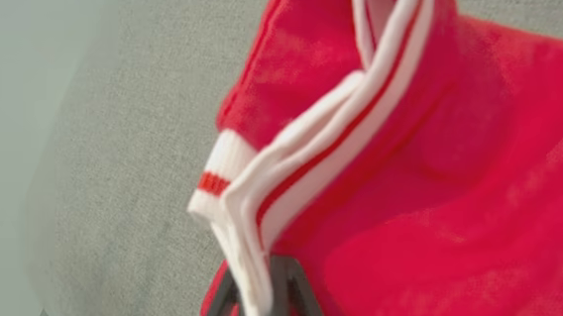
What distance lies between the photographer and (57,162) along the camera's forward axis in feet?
1.522

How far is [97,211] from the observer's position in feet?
1.218

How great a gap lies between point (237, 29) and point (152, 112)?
0.091 m

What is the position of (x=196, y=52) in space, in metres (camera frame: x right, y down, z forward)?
(-0.060, -0.073, 0.351)

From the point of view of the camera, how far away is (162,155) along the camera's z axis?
331mm

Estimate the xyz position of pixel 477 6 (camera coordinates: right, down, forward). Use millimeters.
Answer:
(76, -58, 208)

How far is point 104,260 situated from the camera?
34.2 cm

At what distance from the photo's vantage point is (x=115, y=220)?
34.8 cm

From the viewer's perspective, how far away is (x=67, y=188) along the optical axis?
0.428m

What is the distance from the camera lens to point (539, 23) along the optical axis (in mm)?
187

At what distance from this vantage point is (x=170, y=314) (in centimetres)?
26.6

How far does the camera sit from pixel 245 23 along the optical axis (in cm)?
32.1

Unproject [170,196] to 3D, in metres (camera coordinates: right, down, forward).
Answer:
(-0.070, 0.024, 0.305)
